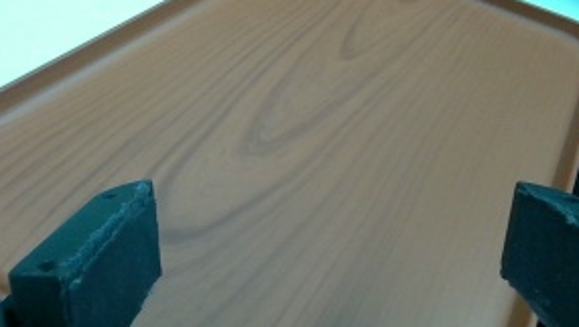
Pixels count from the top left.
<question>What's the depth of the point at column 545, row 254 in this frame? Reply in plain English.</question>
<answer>The estimated depth of the point at column 545, row 254 from the camera is 0.087 m.</answer>
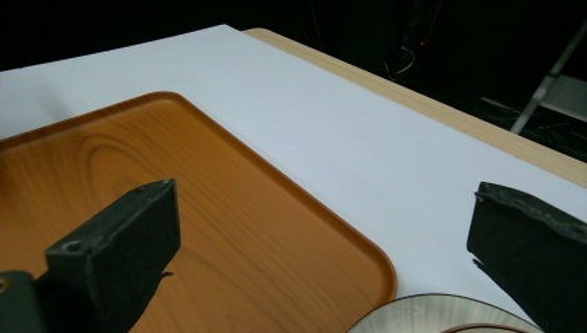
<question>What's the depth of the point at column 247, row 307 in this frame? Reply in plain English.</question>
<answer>The estimated depth of the point at column 247, row 307 from the camera is 0.211 m.</answer>
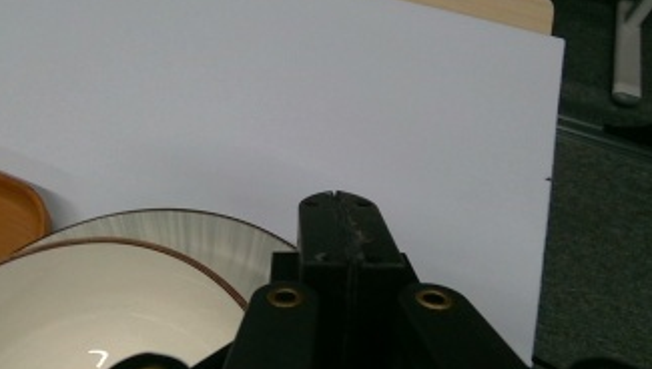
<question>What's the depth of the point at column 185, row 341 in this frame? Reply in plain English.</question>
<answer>The estimated depth of the point at column 185, row 341 from the camera is 0.111 m.</answer>
